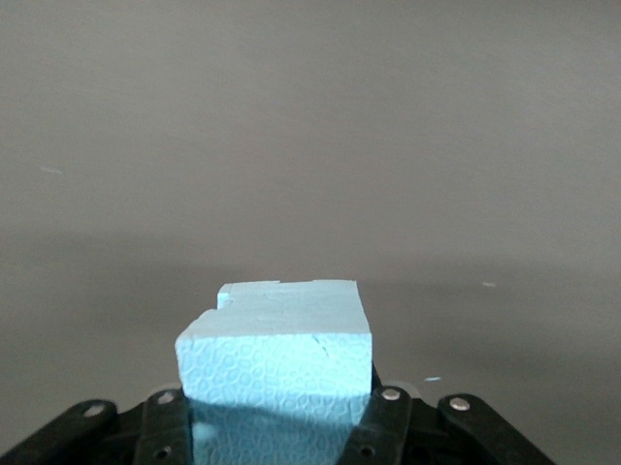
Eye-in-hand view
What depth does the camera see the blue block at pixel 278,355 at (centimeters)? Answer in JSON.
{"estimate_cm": 11.5}

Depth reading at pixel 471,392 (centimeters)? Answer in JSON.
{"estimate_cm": 37.2}

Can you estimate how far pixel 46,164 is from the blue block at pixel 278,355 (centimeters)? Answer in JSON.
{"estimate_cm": 35.3}

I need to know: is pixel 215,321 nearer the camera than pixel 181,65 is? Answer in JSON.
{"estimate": true}

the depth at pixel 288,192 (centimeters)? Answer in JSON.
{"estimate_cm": 34.5}

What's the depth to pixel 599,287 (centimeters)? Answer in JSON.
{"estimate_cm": 34.7}

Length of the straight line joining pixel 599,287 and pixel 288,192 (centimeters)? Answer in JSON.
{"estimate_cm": 30.1}

